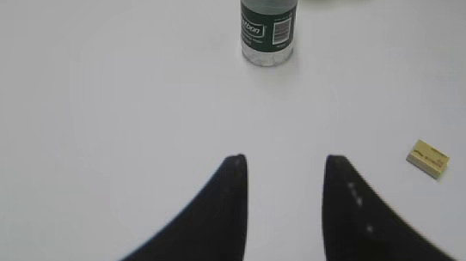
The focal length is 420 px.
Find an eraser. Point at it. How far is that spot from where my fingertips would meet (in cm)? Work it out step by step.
Where the fingertips would meet: pixel (284, 196), depth ≈ 12.0 cm
Eraser: pixel (428, 159), depth ≈ 39.1 cm
Ahead = object depth − fingertip depth = 39.1 − 12.0 = 27.1 cm
Right of the fingertips ≈ 13.8 cm
Down from the fingertips ≈ 4.5 cm
Total distance = √(ahead² + right² + down²) = √(27.1² + 13.8² + 4.5²) = 30.7 cm
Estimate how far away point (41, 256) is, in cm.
32.6
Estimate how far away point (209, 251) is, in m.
0.073
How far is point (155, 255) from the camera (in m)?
0.071
